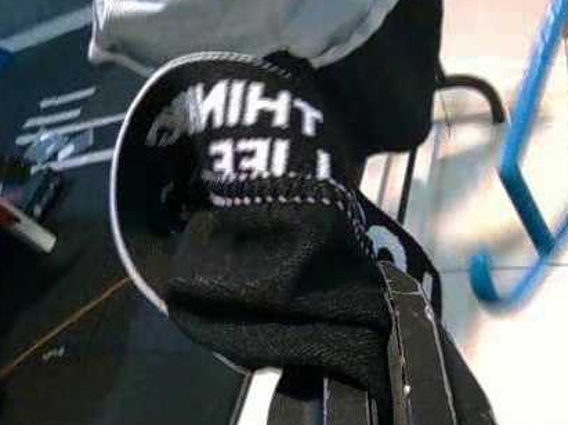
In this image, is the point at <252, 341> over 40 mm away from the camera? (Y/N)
Y
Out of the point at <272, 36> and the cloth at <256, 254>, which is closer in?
cloth at <256, 254>
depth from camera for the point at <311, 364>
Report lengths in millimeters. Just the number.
78
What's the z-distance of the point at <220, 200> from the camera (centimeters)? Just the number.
9.9
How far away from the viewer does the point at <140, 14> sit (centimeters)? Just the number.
57.3
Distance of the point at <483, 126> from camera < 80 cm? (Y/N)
N
